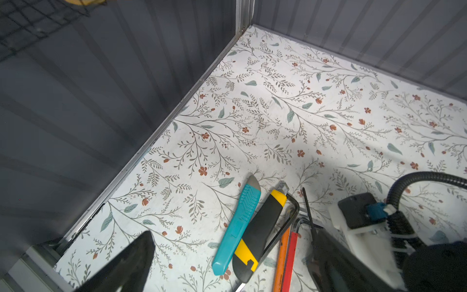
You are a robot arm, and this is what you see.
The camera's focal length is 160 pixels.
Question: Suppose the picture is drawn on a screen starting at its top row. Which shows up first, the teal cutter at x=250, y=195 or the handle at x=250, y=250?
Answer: the teal cutter

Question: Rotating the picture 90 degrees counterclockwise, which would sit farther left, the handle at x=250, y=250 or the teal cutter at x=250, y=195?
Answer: the teal cutter

